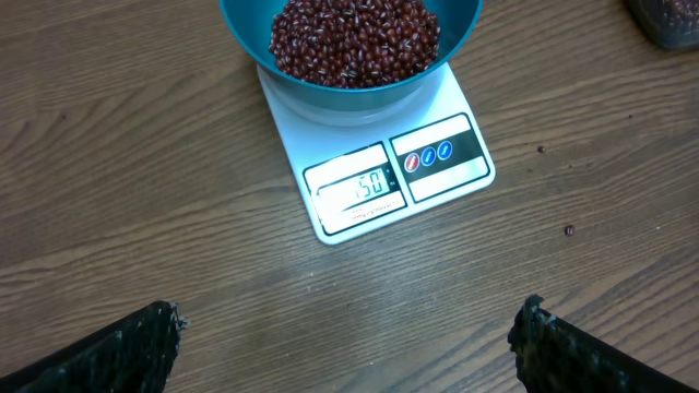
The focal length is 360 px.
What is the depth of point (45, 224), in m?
0.29
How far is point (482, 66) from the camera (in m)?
0.32
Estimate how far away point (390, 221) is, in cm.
27.6
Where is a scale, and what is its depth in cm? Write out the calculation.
Pixel: (391, 159)
Edges: (288, 159), (464, 95)
Apparent size = √((464 − 288)² + (159 − 95)²) = 187 px
Actual size ≈ 15.2 cm
Depth = focal length × actual size ÷ apparent size = 360 × 15.2 ÷ 187 = 29.3 cm
